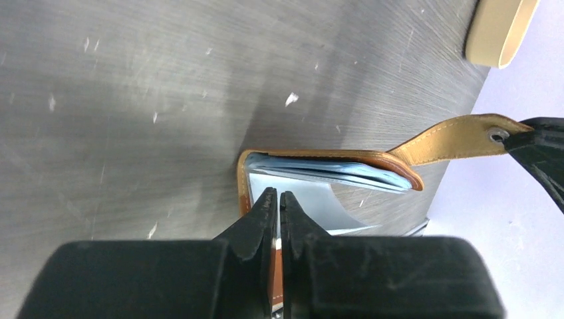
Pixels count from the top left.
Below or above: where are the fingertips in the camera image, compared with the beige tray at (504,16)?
below
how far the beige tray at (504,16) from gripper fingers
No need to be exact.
14 in
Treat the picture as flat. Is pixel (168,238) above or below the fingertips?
below
